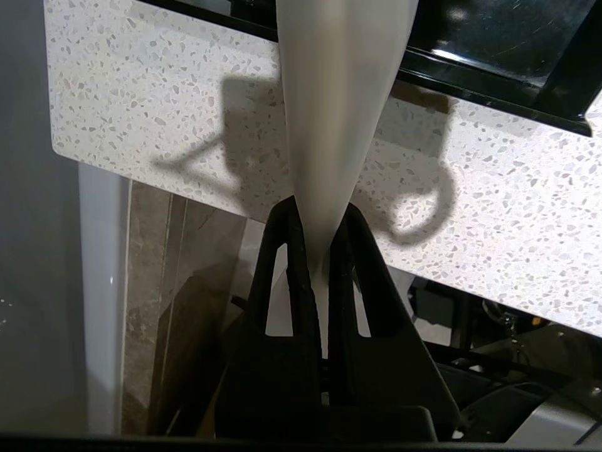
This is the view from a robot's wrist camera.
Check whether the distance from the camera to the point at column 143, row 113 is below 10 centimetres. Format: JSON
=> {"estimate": false}
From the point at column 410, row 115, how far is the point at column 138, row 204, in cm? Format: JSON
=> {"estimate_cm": 48.8}
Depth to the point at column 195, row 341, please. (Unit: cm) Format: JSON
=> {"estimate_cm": 109.1}
